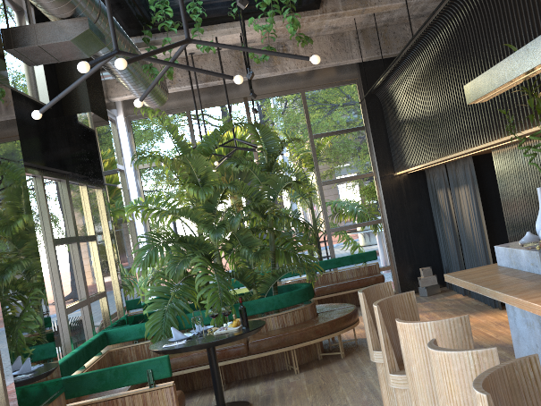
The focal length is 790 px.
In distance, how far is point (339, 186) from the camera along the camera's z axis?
534 inches

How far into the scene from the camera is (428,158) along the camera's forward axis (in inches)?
413

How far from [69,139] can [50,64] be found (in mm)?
837

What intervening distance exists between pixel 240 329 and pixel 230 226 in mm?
1896

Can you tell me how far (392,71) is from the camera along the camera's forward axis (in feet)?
37.1

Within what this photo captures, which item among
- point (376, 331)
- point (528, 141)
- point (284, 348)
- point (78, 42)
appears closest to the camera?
point (376, 331)

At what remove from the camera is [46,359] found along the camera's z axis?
6010mm

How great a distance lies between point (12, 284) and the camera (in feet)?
18.3

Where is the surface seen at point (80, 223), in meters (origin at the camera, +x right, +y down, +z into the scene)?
(-2.09, 0.22, 9.28)

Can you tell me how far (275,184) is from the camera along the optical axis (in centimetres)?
976

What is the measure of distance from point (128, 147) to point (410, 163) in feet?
15.2

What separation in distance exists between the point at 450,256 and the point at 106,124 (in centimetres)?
562

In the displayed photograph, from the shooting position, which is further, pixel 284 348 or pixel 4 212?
pixel 284 348

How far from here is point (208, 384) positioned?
9.15 metres

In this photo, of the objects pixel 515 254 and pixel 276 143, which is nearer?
pixel 515 254

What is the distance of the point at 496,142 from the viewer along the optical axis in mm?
7224

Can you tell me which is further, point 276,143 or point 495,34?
point 276,143

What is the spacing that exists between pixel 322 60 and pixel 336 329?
526cm

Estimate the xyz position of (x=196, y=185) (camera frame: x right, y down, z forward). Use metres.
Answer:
(-0.85, -0.21, 9.49)

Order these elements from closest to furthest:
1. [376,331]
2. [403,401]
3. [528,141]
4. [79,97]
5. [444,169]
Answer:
[403,401] → [376,331] → [528,141] → [79,97] → [444,169]

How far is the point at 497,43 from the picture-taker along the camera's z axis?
6.78 metres

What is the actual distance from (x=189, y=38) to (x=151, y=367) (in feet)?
8.92

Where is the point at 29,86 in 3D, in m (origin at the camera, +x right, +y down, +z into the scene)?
(-2.39, -1.18, 8.39)
